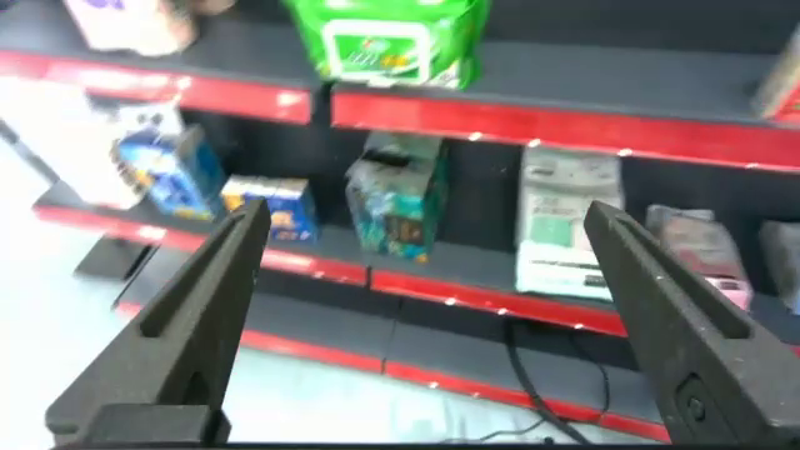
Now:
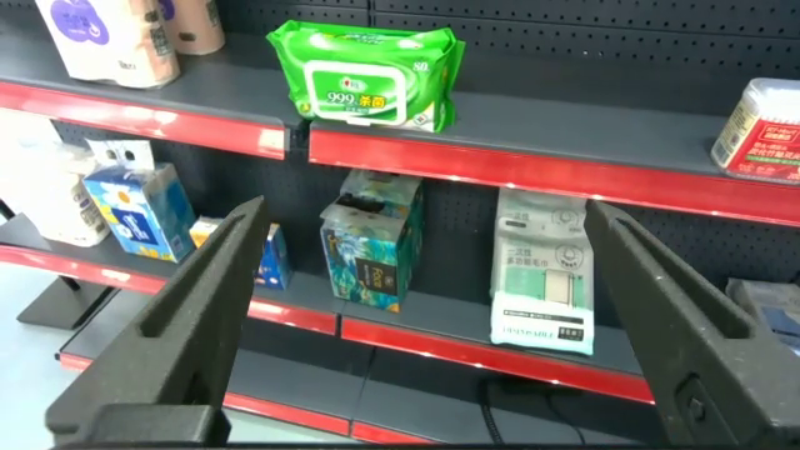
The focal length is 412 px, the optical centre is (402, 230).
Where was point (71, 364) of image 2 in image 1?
[128, 308]
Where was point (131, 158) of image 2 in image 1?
[160, 120]
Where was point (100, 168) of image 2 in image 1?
[131, 133]
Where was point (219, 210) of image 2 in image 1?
[249, 168]
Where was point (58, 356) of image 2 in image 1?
[117, 303]
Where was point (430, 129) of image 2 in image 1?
[454, 86]
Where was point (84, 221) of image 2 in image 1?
[123, 182]
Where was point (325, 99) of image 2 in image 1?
[347, 60]
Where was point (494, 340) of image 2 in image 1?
[519, 288]
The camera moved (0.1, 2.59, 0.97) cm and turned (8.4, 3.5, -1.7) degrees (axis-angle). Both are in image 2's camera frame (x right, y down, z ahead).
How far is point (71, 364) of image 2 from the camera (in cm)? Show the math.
Match in image 1: (128, 308)
Lens distortion: small
With the camera's turn undone = (128, 308) rotated by (-8.4, -3.5, 1.7) degrees = (75, 369)
Disparity in y = 369 - 364 = 5 px, too small to triangulate
Depth ~ 109.1 cm
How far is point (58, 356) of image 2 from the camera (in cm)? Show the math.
Match in image 1: (117, 303)
Lens distortion: small
With the camera's turn undone = (117, 303) rotated by (-8.4, -3.5, 1.7) degrees = (63, 363)
Disparity in y = 363 - 356 = 7 px, too small to triangulate
Depth ~ 110.5 cm
